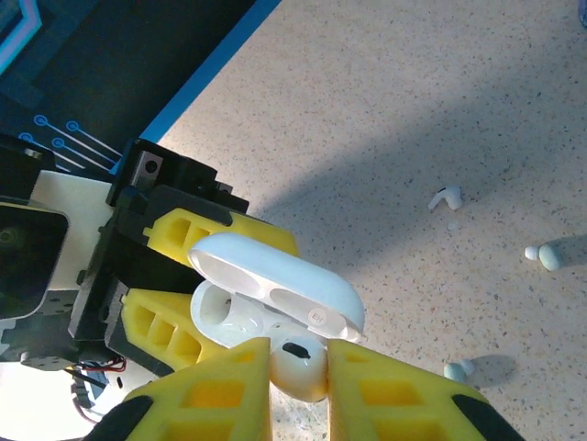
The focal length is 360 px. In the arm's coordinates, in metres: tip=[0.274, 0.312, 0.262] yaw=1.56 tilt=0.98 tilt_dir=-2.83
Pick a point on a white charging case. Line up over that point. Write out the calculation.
White charging case: pixel (260, 289)
Where the gripper would land: (300, 357)
Error right in the picture ≈ -0.015 m
Error up in the picture ≈ 0.021 m
Picture right, in the arm's axes = (cos(yaw), sin(yaw)) = (cos(1.56), sin(1.56)) = (0.011, 1.000)
Picture up, in the arm's axes = (-sin(yaw), cos(yaw)) = (-1.000, 0.011)
Move = error right · picture right + error up · picture up = -0.015 · (0.011, 1.000) + 0.021 · (-1.000, 0.011) = (-0.021, -0.015) m
Target = tip + move = (0.274, 0.312) + (-0.021, -0.015) = (0.253, 0.297) m
Length of the move = √((-0.021)² + (-0.015)²) = 0.026 m
Lined up already (within 0.02 m)? 0.026 ≥ 0.02, so no
